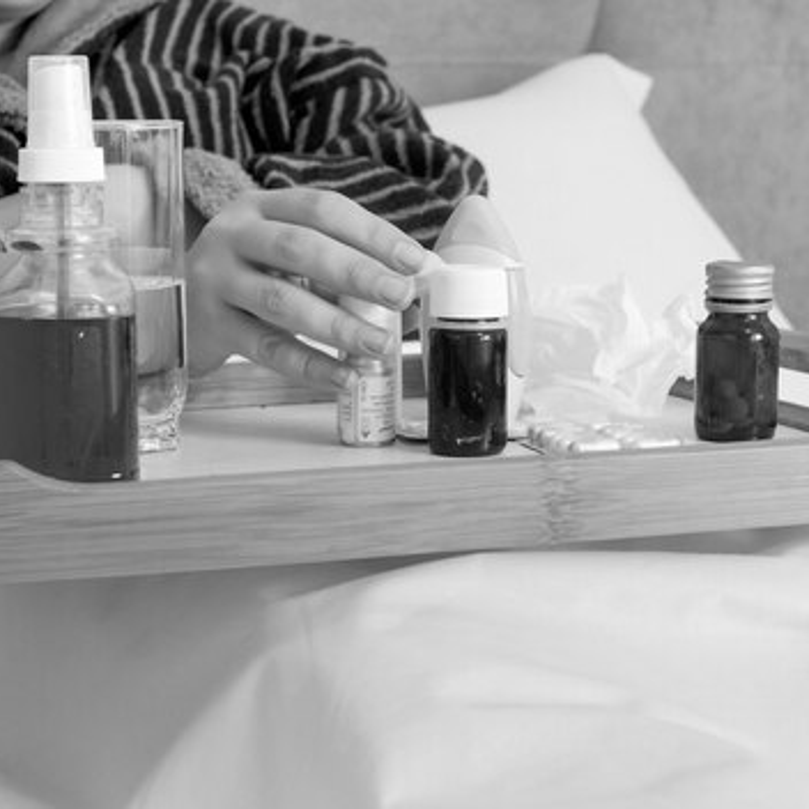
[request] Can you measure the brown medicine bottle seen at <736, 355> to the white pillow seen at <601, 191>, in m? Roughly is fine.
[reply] 0.7 meters.
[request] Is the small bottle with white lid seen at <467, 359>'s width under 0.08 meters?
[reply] Yep.
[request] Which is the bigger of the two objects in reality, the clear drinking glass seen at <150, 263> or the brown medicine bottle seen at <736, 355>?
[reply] The clear drinking glass.
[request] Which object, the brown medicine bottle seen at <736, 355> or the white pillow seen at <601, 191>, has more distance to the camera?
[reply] The white pillow.
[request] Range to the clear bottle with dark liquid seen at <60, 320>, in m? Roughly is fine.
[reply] 1.2 meters.
